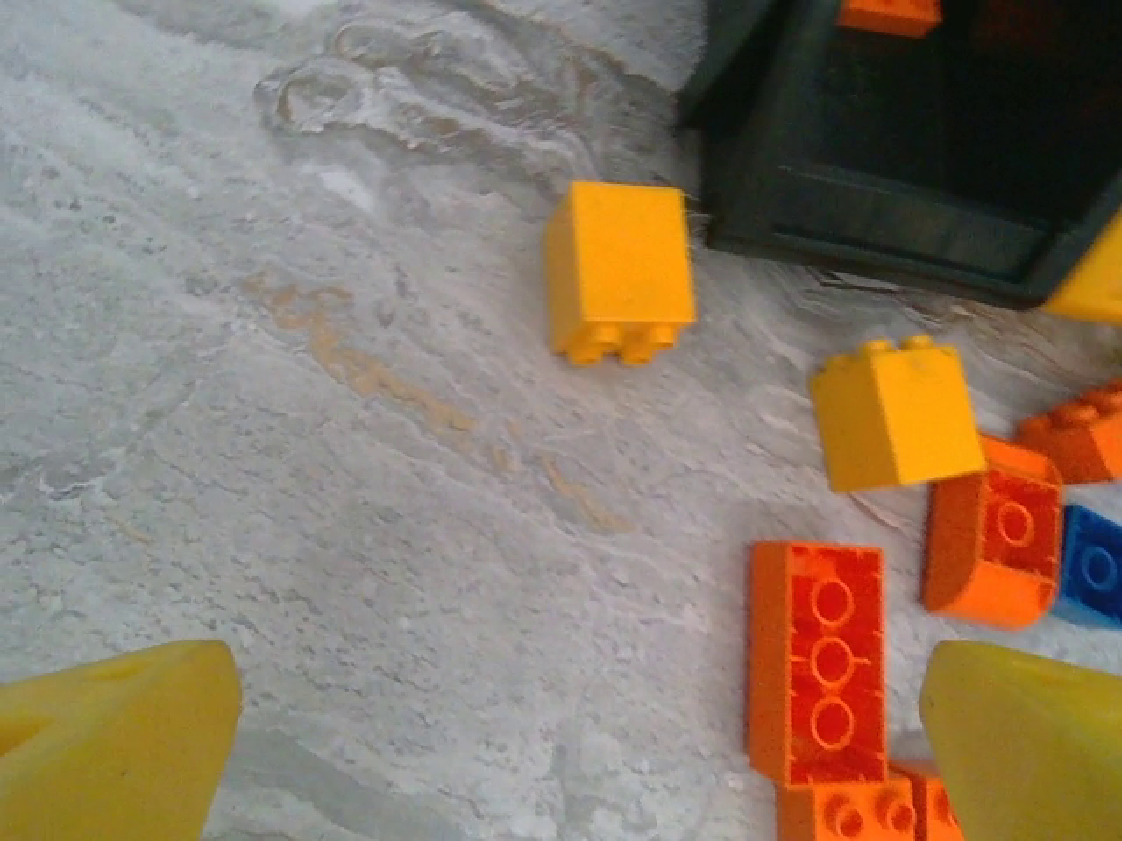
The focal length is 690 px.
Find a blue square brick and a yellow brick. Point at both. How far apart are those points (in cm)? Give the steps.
Blue square brick: pixel (1089, 600), depth ≈ 22.0 cm
Yellow brick: pixel (617, 240), depth ≈ 17.9 cm
Offset in the image plane ≈ 18.7 cm
Depth offset = 22.0 − 17.9 = 4.1 cm
Total distance = √(offset in the image plane² + depth offset²) = √(18.7² + 4.1²) = 19.1 cm
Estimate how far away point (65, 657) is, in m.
0.157
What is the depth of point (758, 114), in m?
0.173
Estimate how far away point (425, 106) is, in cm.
20.5
